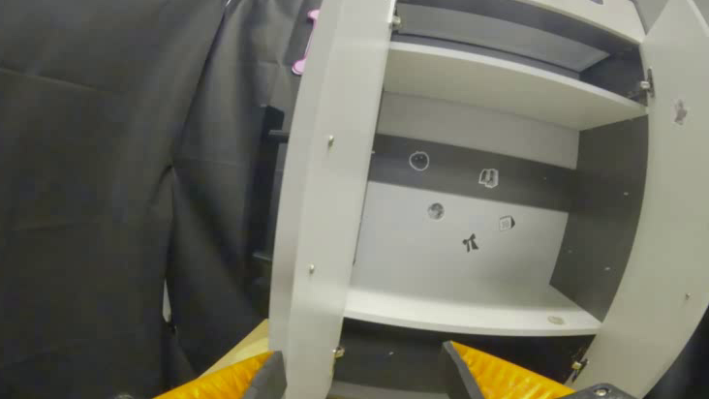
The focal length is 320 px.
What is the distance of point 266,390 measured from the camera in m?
0.11

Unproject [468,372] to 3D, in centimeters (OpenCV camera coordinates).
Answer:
(5.2, 9.1, 11.5)

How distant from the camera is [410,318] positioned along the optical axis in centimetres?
45.0

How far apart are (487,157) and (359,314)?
1.643 ft

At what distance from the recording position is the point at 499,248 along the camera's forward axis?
698mm

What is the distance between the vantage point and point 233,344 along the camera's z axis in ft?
3.34

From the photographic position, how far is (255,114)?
3.247ft

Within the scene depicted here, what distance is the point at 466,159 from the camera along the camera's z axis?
693 millimetres

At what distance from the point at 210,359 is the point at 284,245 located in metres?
1.22

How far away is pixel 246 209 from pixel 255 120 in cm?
34.5

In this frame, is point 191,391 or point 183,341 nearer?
point 191,391

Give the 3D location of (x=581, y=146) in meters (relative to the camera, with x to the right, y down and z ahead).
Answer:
(0.578, -0.152, 0.624)

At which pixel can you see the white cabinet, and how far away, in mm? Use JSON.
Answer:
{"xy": [486, 85], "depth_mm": 528}

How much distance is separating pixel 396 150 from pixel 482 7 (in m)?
0.42

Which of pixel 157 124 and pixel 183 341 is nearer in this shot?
pixel 157 124

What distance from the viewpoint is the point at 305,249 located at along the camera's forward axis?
0.655 ft

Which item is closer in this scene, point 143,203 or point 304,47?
point 143,203

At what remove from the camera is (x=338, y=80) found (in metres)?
0.20
